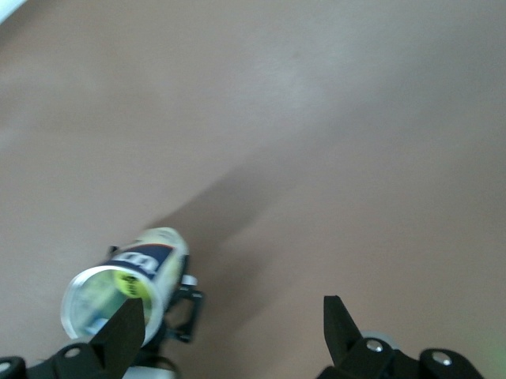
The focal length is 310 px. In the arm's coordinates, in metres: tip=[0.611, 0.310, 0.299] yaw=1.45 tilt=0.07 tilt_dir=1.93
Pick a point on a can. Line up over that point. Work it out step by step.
Can: at (145, 268)
Spot straight below the gripper: (234, 213)
Error right in the picture: about -0.083 m
Error up in the picture: about -0.021 m
Picture right, in the arm's axes = (cos(yaw), sin(yaw)) = (cos(1.45), sin(1.45)) = (0.121, 0.993)
Picture up, in the arm's axes = (-sin(yaw), cos(yaw)) = (-0.993, 0.121)
Move = error right * picture right + error up * picture up = -0.083 * (0.121, 0.993) + (-0.021) * (-0.993, 0.121) = (0.011, -0.085) m
New position = tip + move = (0.611, 0.310) + (0.011, -0.085) = (0.622, 0.225) m
Length of the move = sqrt(0.011^2 + (-0.085)^2) = 0.086 m
Already lined up (within 0.02 m)? 0.086 >= 0.02, so no
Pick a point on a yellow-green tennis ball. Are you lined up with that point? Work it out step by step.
Yellow-green tennis ball: at (130, 286)
Spot straight below the gripper: (234, 213)
Error right in the picture: about -0.107 m
Error up in the picture: about -0.048 m
Picture right, in the arm's axes = (cos(yaw), sin(yaw)) = (cos(1.45), sin(1.45)) = (0.121, 0.993)
Picture up, in the arm's axes = (-sin(yaw), cos(yaw)) = (-0.993, 0.121)
Move = error right * picture right + error up * picture up = -0.107 * (0.121, 0.993) + (-0.048) * (-0.993, 0.121) = (0.035, -0.112) m
New position = tip + move = (0.611, 0.310) + (0.035, -0.112) = (0.646, 0.198) m
Length of the move = sqrt(0.035^2 + (-0.112)^2) = 0.117 m
Lined up (within 0.02 m)? 0.117 >= 0.02, so no
